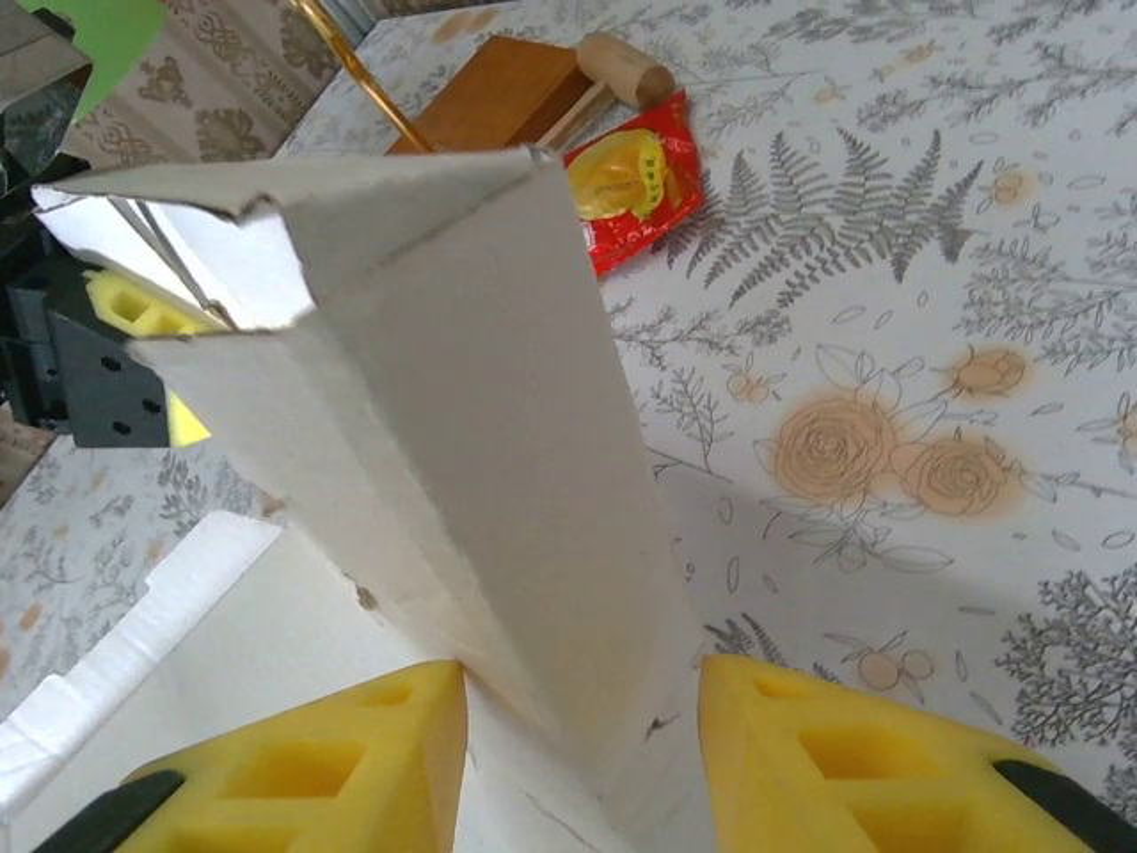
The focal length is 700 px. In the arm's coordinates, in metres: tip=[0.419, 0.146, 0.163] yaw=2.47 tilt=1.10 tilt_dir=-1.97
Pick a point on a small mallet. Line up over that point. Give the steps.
Small mallet: pixel (619, 68)
Going straight down, the gripper lands at: (582, 690)
Error right in the picture ≈ -0.026 m (measured parallel to the ground, though from here the point appears right of the landing spot)
Error up in the picture ≈ 0.360 m
Picture right, in the arm's axes = (cos(yaw), sin(yaw)) = (cos(2.47), sin(2.47)) = (-0.783, 0.622)
Picture up, in the arm's axes = (-sin(yaw), cos(yaw)) = (-0.622, -0.783)
Move = error right * picture right + error up * picture up = -0.026 * (-0.783, 0.622) + 0.360 * (-0.622, -0.783) = (-0.204, -0.298) m
New position = tip + move = (0.419, 0.146) + (-0.204, -0.298) = (0.215, -0.152) m
Length of the move = sqrt((-0.204)^2 + (-0.298)^2) = 0.361 m
Lined up before moving (within 0.02 m)? 0.361 >= 0.02, so no
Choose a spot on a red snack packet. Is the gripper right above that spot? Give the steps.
Red snack packet: pixel (631, 178)
Going straight down, the gripper lands at: (582, 690)
Error right in the picture ≈ -0.031 m (measured parallel to the ground, though from here the point appears right of the landing spot)
Error up in the picture ≈ 0.282 m
Picture right, in the arm's axes = (cos(yaw), sin(yaw)) = (cos(2.47), sin(2.47)) = (-0.783, 0.622)
Picture up, in the arm's axes = (-sin(yaw), cos(yaw)) = (-0.622, -0.783)
Move = error right * picture right + error up * picture up = -0.031 * (-0.783, 0.622) + 0.282 * (-0.622, -0.783) = (-0.151, -0.240) m
New position = tip + move = (0.419, 0.146) + (-0.151, -0.240) = (0.268, -0.094) m
Length of the move = sqrt((-0.151)^2 + (-0.240)^2) = 0.284 m
Lined up (within 0.02 m)? 0.284 >= 0.02, so no
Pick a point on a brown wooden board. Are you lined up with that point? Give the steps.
Brown wooden board: pixel (507, 89)
Going straight down, the gripper lands at: (582, 690)
Error right in the picture ≈ -0.107 m
Error up in the picture ≈ 0.418 m
Picture right, in the arm's axes = (cos(yaw), sin(yaw)) = (cos(2.47), sin(2.47)) = (-0.783, 0.622)
Picture up, in the arm's axes = (-sin(yaw), cos(yaw)) = (-0.622, -0.783)
Move = error right * picture right + error up * picture up = -0.107 * (-0.783, 0.622) + 0.418 * (-0.622, -0.783) = (-0.176, -0.394) m
New position = tip + move = (0.419, 0.146) + (-0.176, -0.394) = (0.243, -0.248) m
Length of the move = sqrt((-0.176)^2 + (-0.394)^2) = 0.432 m
Lined up (within 0.02 m)? 0.432 >= 0.02, so no
